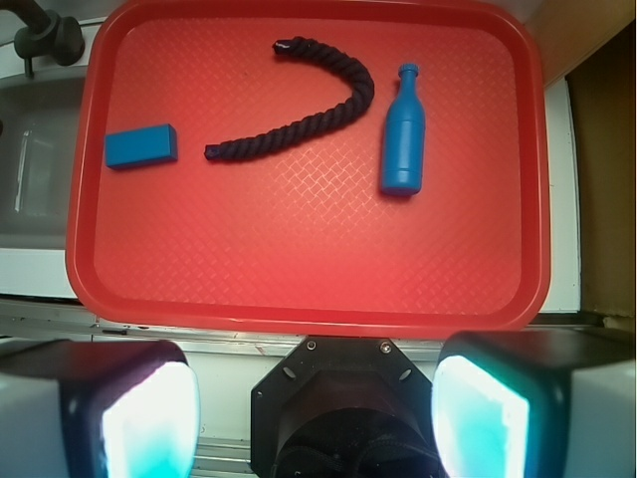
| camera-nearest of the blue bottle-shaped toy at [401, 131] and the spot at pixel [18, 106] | blue bottle-shaped toy at [401, 131] |
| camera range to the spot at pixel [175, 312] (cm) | 27.3 |
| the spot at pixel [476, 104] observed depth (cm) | 28.9 |
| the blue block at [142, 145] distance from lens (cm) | 27.9 |
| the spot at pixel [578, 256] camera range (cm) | 28.1 |
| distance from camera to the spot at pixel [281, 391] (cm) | 25.4 |
